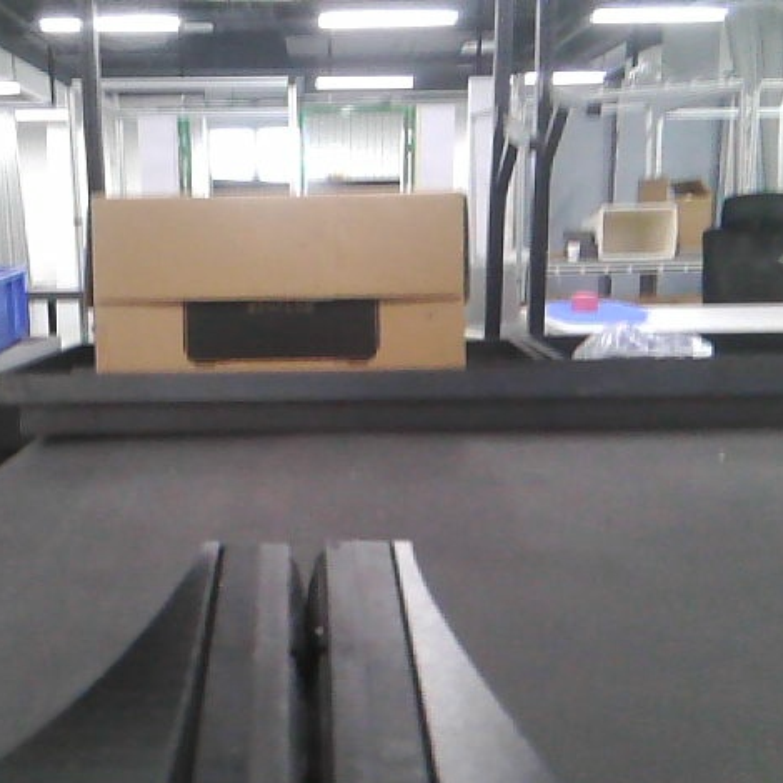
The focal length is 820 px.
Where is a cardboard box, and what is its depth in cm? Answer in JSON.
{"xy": [237, 284], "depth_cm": 96.6}
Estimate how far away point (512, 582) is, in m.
0.581
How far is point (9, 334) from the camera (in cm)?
173.9
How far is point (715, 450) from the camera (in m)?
0.879
